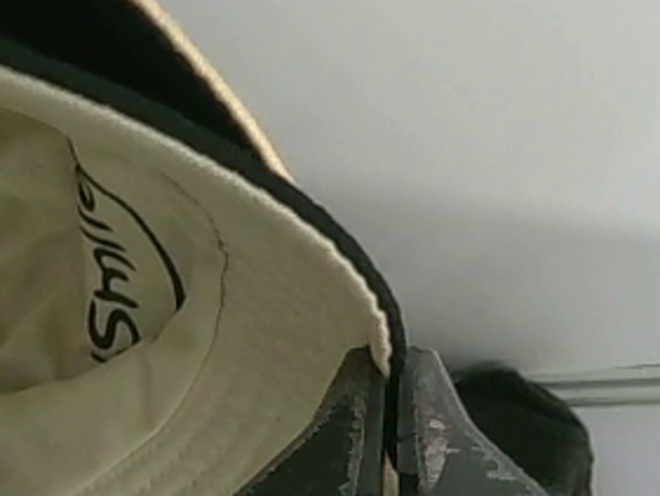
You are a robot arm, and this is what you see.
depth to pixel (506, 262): 0.691 metres.
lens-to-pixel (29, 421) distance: 0.206 metres.
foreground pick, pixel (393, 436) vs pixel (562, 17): Pixel (393, 436).
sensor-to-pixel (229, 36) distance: 0.504 metres.
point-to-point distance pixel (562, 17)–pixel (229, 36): 0.178 metres.
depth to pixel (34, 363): 0.218 metres.
